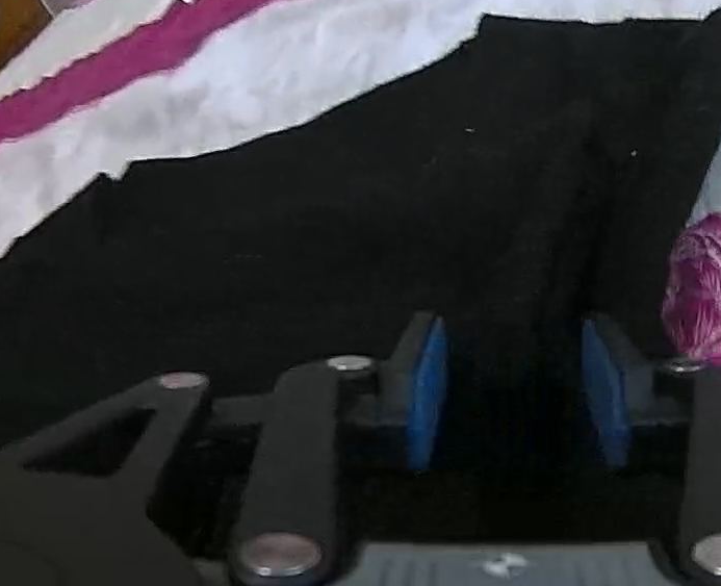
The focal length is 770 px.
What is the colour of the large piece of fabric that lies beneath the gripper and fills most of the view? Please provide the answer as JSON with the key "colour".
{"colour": "black"}
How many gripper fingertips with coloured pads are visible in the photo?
Two
Given 0.04 m, is pixel column 74, row 582 nearer the camera than that?
no
how far apart the black knitted garment at column 371, row 212 and pixel column 179, row 211
(Unit: m)
approx. 0.13 m
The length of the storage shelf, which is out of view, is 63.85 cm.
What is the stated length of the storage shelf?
63.85 cm
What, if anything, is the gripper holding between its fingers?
Nothing
